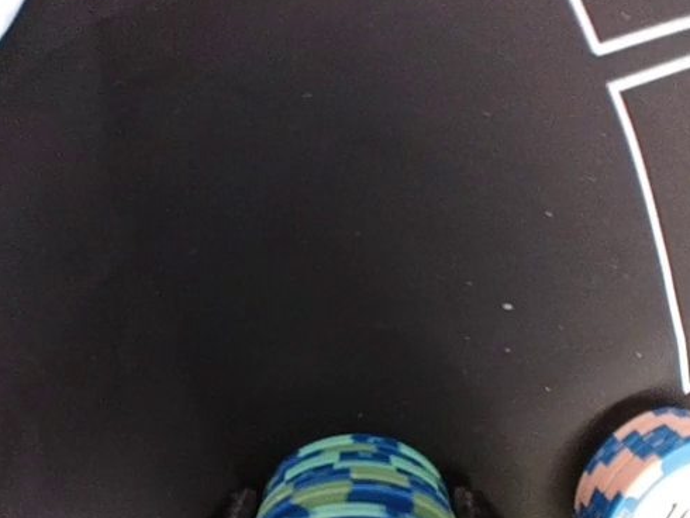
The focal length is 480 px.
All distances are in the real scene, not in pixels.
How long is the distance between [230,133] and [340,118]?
0.020 m

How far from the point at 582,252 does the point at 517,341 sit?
0.069 feet

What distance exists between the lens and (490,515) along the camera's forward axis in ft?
0.252

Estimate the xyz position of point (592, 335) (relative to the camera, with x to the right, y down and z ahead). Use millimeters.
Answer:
(49, 15, 86)

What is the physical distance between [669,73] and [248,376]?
10.5 cm

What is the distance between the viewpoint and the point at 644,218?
0.271 ft

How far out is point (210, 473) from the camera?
90 millimetres

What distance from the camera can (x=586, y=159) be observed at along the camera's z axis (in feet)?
0.267

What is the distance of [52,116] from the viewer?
8.1cm

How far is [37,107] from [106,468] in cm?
7.8

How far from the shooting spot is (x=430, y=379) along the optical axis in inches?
3.44

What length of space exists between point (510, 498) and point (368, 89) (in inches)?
3.48

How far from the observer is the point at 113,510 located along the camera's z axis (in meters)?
0.091

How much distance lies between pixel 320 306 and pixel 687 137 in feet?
0.272

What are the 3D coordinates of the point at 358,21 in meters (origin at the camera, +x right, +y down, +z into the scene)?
(0.002, -0.042, 0.079)

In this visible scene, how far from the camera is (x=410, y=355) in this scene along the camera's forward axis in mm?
87

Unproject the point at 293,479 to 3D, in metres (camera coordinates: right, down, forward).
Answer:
(-0.009, 0.039, 0.079)

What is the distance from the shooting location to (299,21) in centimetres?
7.9
